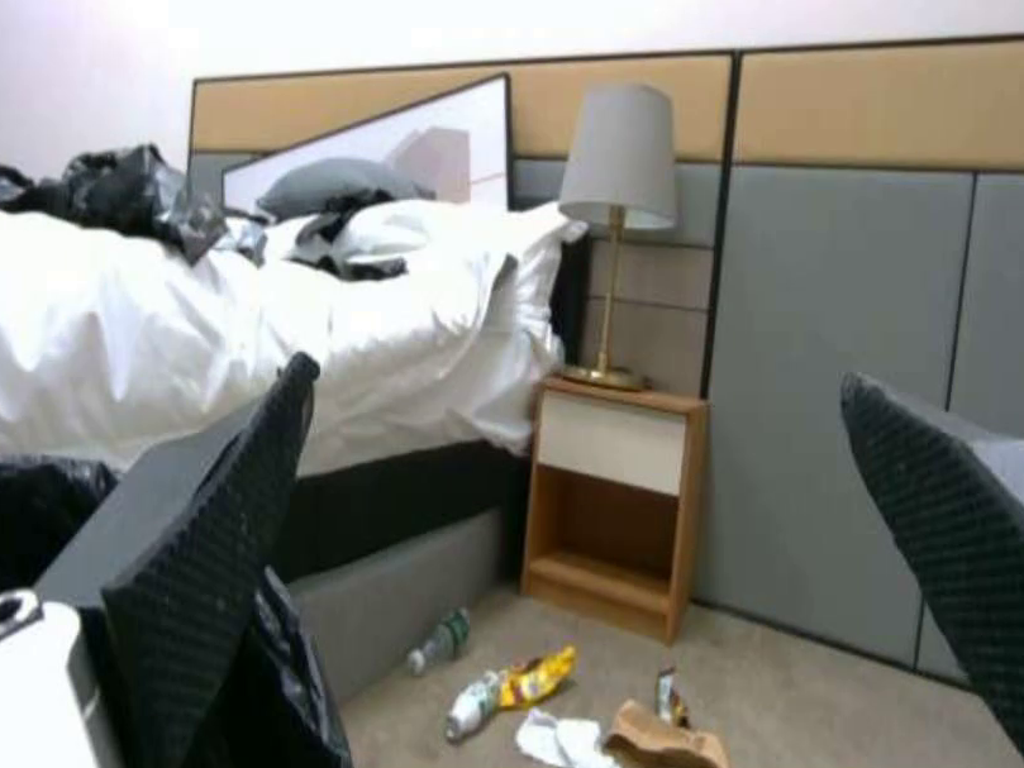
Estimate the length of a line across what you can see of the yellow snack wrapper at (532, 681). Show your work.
Actual span ≈ 14.6 cm
Endpoints: (499, 693), (572, 667)
Apparent span = √((572 − 499)² + (693 − 667)²) = 77 px
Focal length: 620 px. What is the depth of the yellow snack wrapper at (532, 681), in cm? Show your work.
Distance from the camera = focal length × actual span / apparent span = 620 × 14.6 / 77 = 117.6 cm
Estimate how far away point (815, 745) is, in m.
1.077
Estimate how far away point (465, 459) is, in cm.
131.2
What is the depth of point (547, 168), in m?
1.784
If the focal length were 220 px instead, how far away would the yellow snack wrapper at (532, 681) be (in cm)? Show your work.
Distance from the camera = focal length × actual span / apparent span = 220 × 14.6 / 77 = 41.7 cm
